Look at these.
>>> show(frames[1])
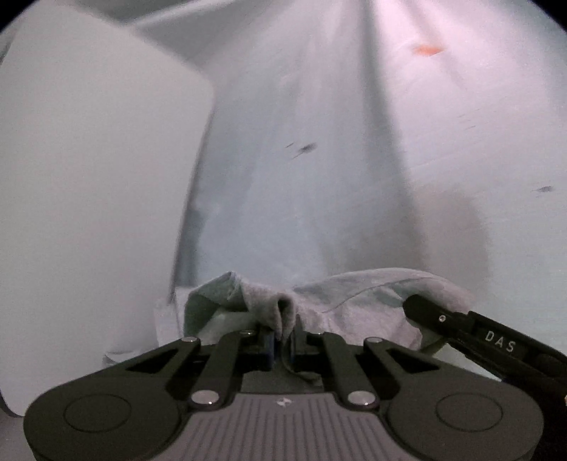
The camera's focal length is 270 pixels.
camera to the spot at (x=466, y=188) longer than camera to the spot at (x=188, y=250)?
No.

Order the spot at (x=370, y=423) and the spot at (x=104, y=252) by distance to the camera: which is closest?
The spot at (x=370, y=423).

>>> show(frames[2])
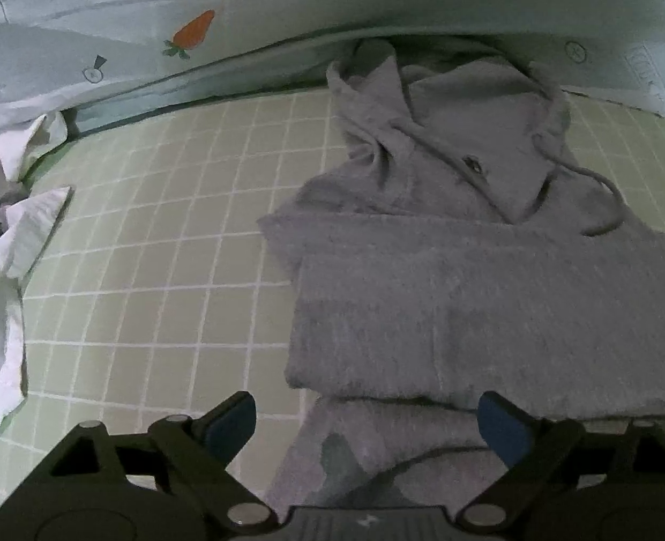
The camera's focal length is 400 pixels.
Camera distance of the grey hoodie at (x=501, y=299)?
Around 222 millimetres.

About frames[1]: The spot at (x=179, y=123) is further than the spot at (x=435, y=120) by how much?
Around 75 millimetres.

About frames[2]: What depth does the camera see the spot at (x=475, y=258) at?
Around 237 millimetres.

